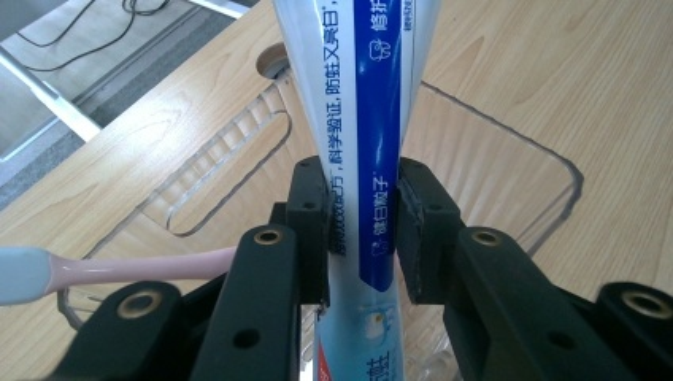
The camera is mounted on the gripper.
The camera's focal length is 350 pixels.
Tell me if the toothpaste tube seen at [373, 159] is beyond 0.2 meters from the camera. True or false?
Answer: false
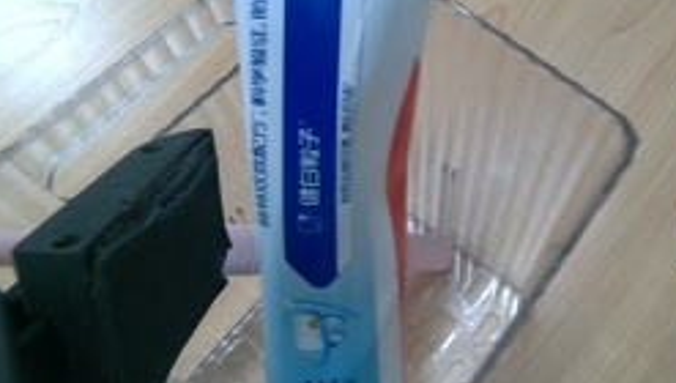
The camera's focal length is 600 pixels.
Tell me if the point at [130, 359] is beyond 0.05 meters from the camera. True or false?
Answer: true
